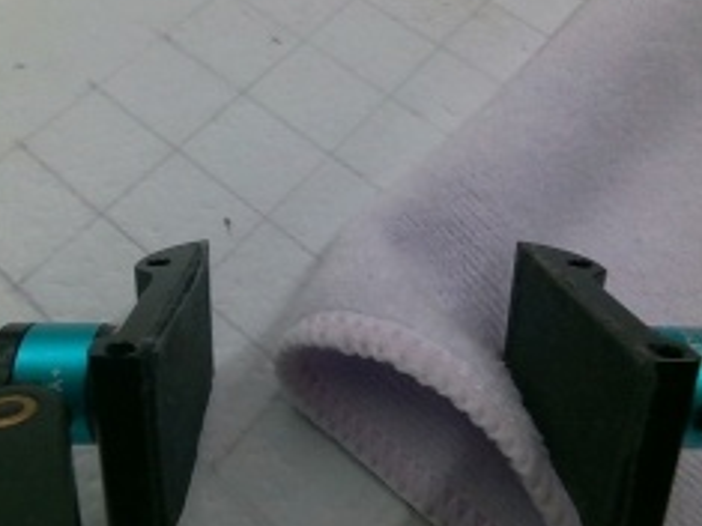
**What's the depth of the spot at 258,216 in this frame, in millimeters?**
121

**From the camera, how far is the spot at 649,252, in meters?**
0.114

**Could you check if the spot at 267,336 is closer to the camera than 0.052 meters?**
no

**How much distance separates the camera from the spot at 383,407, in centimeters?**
9.0

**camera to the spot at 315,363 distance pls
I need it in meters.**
0.091

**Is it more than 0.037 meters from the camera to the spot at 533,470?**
yes

